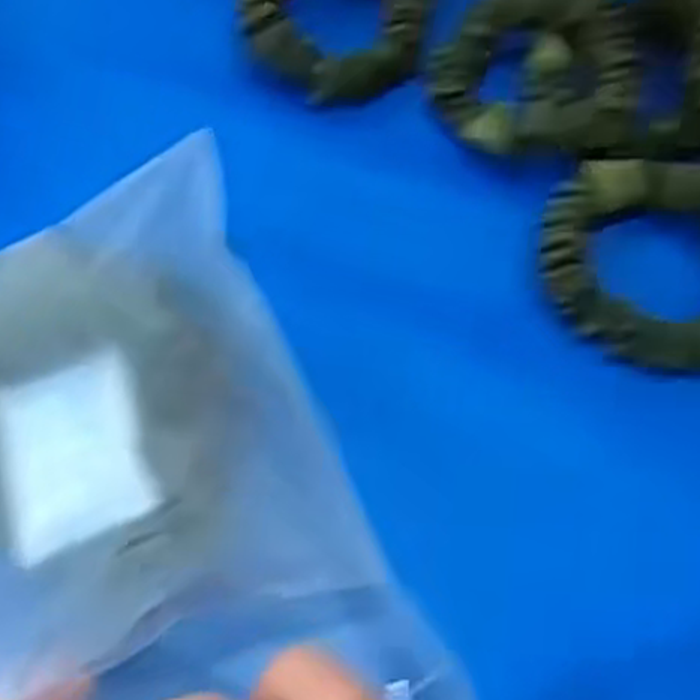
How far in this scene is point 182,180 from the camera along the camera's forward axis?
321 mm

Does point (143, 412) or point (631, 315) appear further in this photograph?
point (631, 315)

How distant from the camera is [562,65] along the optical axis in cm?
35.4

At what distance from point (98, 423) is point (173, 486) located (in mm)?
25

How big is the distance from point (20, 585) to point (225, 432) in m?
0.058

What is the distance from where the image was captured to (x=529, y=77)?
35.9 cm

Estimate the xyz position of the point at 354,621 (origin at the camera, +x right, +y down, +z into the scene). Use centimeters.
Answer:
(0.1, 6.9, 29.6)

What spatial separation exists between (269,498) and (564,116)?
0.471ft

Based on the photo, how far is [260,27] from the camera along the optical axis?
13.99 inches

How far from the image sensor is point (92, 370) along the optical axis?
28.3 cm

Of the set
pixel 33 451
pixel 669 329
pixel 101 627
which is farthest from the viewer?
pixel 669 329

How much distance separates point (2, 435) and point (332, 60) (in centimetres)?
15.4

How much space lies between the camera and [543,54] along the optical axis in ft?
1.167

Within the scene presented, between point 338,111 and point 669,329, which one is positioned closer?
point 669,329

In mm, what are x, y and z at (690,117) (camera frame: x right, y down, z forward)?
(104, -71, 341)

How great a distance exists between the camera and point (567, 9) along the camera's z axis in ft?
1.131

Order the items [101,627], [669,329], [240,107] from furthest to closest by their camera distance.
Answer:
[240,107]
[669,329]
[101,627]

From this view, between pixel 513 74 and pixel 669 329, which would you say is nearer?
pixel 669 329

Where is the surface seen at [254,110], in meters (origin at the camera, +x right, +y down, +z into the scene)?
(-0.030, -0.076, 0.358)

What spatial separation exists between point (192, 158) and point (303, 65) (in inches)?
2.13

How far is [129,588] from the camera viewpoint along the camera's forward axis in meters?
0.252

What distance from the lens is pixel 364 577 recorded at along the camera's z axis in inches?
10.91

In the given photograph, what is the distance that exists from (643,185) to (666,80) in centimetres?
3.9
